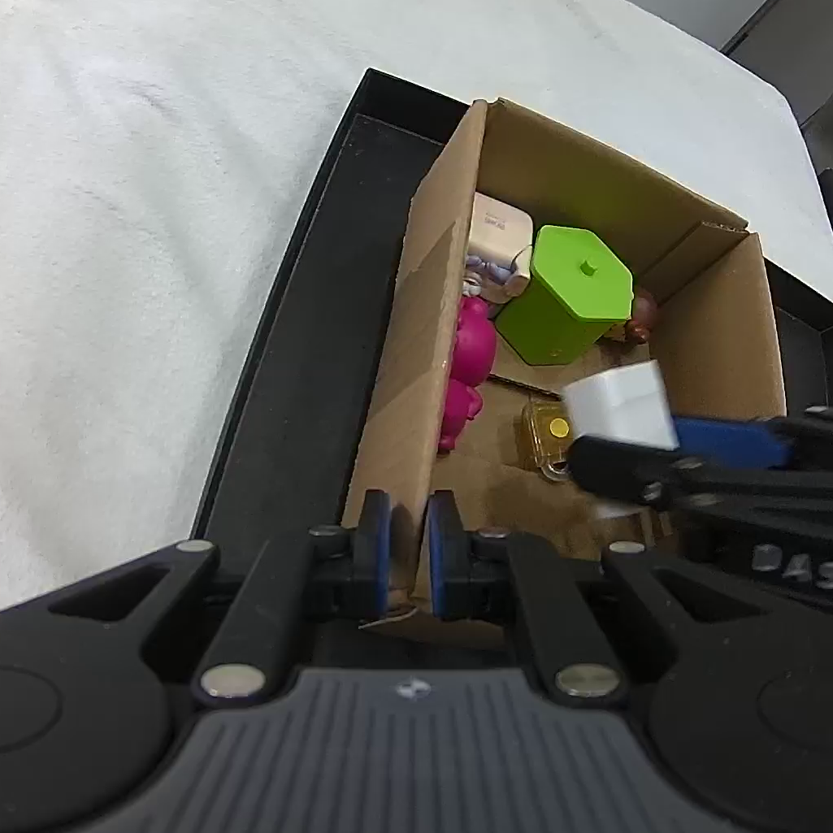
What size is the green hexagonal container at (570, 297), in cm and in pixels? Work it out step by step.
Physical span ≈ 6.4 cm
Edges: (541, 365), (600, 239)
Apparent span = √((600 − 541)² + (365 − 239)²) = 139 px
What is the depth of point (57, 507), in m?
0.192
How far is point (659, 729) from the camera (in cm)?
4.9
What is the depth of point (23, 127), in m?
0.248
